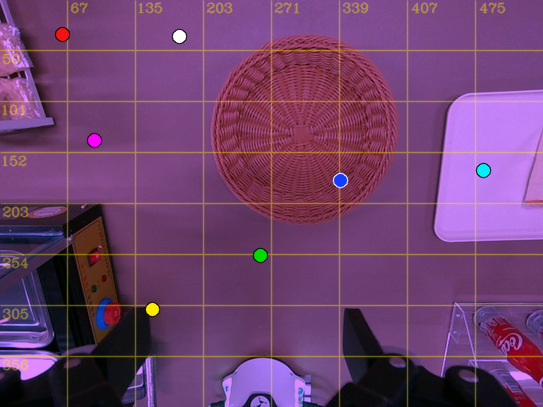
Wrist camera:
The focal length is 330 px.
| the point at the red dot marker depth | 534 mm |
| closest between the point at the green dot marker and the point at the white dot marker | The point at the white dot marker |
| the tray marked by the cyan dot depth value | 576 mm |
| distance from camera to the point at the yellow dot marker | 701 mm |
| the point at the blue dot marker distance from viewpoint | 576 mm |
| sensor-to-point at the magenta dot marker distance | 588 mm |
